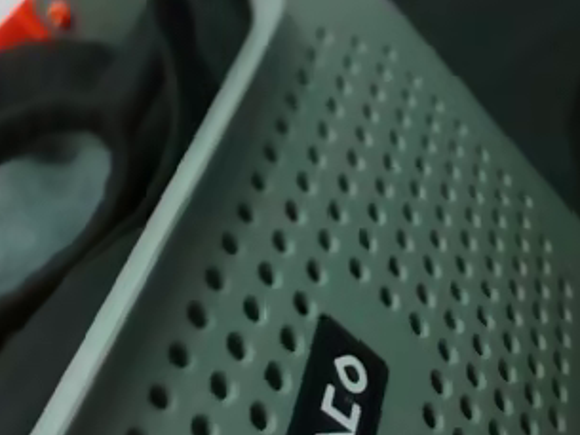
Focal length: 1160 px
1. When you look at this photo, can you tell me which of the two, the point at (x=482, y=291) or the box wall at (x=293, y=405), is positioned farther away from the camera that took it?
The point at (x=482, y=291).
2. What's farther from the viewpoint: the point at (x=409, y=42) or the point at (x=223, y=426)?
The point at (x=409, y=42).
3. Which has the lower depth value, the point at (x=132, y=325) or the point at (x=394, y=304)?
The point at (x=132, y=325).
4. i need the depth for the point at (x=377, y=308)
~25.3 centimetres.
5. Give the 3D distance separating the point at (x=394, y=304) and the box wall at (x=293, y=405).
~4.7 centimetres.
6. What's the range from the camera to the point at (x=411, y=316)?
~26.1 centimetres.
